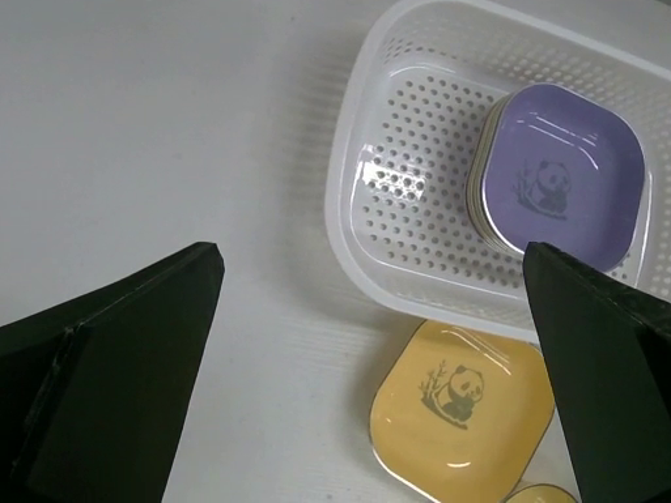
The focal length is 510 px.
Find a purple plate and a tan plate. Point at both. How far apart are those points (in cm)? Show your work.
Purple plate: pixel (565, 169), depth ≈ 44.4 cm
Tan plate: pixel (461, 414), depth ≈ 43.4 cm
Offset in the image plane ≈ 22.9 cm
Depth offset = 44.4 - 43.4 = 1.0 cm
Total distance = √(offset in the image plane² + depth offset²) = √(22.9² + 1.0²) = 22.9 cm
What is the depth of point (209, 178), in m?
0.40
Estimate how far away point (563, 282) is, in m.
0.12
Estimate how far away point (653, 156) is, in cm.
50.4
